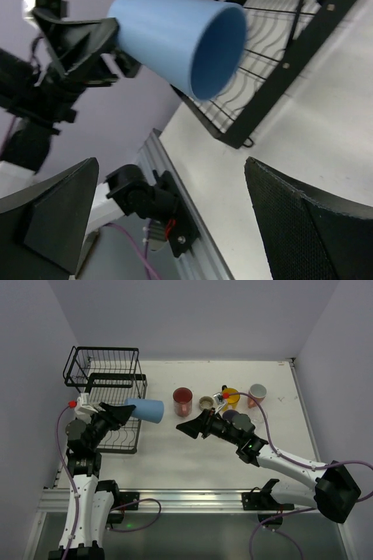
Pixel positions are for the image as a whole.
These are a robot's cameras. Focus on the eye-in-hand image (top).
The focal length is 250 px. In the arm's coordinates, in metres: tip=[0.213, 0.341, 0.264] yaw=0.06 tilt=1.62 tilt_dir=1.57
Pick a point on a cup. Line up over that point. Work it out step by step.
Cup: pixel (180, 42)
Where the gripper would land: (363, 250)
Offset right in the picture ≈ 0.023 m, after correcting for the viewing angle (in raw pixels, the point is left of the landing spot)
Offset up in the picture ≈ 0.102 m
Picture right, in the arm's axes = (cos(yaw), sin(yaw)) = (cos(0.06), sin(0.06)) = (0.998, 0.060)
Picture up, in the arm's axes = (-sin(yaw), cos(yaw)) = (-0.060, 0.998)
Move = offset right * picture right + offset up * picture up = 0.023 * (0.998, 0.060) + 0.102 * (-0.060, 0.998) = (0.017, 0.103) m
Target = tip + move = (0.213, 0.341) + (0.017, 0.103) = (0.230, 0.444) m
Distance to move = sqrt(0.017^2 + 0.103^2) = 0.104 m
Lined up already (within 0.02 m)? 0.104 >= 0.02, so no
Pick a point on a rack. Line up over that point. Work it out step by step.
Rack: pixel (283, 55)
Where the gripper would land: (363, 250)
Offset right in the picture ≈ 0.046 m, after correcting for the viewing angle (in raw pixels, the point is left of the landing spot)
Offset up in the picture ≈ 0.237 m
Picture right, in the arm's axes = (cos(yaw), sin(yaw)) = (cos(0.06), sin(0.06)) = (0.998, 0.060)
Picture up, in the arm's axes = (-sin(yaw), cos(yaw)) = (-0.060, 0.998)
Move = offset right * picture right + offset up * picture up = 0.046 * (0.998, 0.060) + 0.237 * (-0.060, 0.998) = (0.032, 0.239) m
Target = tip + move = (0.213, 0.341) + (0.032, 0.239) = (0.245, 0.580) m
Distance to move = sqrt(0.032^2 + 0.239^2) = 0.241 m
Lined up already (within 0.02 m)? 0.241 >= 0.02, so no
